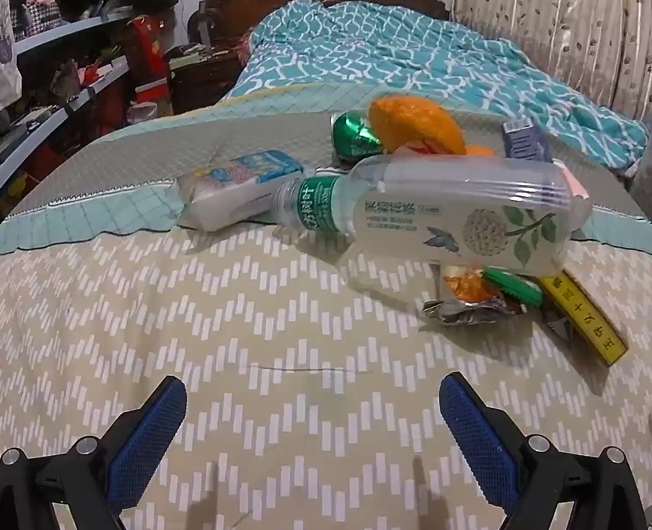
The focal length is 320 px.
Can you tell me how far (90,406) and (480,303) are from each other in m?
0.251

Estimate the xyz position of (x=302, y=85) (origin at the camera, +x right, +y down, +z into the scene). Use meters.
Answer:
(-0.042, -0.344, 0.531)

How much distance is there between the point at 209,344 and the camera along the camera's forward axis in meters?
0.181

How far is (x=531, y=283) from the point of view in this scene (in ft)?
0.569

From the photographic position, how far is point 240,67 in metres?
1.497

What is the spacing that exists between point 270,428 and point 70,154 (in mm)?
1434

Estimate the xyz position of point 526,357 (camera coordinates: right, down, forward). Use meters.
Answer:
(0.137, 0.059, 0.176)

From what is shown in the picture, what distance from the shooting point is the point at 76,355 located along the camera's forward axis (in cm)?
16.7

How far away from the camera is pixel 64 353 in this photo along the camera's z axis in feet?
0.549

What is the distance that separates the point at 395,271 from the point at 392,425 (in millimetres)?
111

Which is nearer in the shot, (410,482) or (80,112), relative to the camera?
(410,482)

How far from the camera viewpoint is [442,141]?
22.1 centimetres

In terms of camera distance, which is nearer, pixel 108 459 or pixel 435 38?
pixel 108 459

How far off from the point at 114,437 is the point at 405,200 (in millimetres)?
166

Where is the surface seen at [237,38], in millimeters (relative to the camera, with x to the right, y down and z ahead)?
(-558, -1503, 1623)

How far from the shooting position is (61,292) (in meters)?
0.206

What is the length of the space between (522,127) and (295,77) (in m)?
0.624

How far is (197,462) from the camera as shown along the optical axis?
0.133m

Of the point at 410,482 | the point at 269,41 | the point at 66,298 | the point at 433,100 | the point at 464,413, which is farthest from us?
the point at 269,41

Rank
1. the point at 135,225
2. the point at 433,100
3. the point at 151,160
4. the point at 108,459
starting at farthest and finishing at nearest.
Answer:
1. the point at 433,100
2. the point at 151,160
3. the point at 135,225
4. the point at 108,459

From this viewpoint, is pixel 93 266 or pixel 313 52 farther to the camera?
pixel 313 52

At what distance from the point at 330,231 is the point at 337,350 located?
87mm

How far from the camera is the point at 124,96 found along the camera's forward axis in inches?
56.45
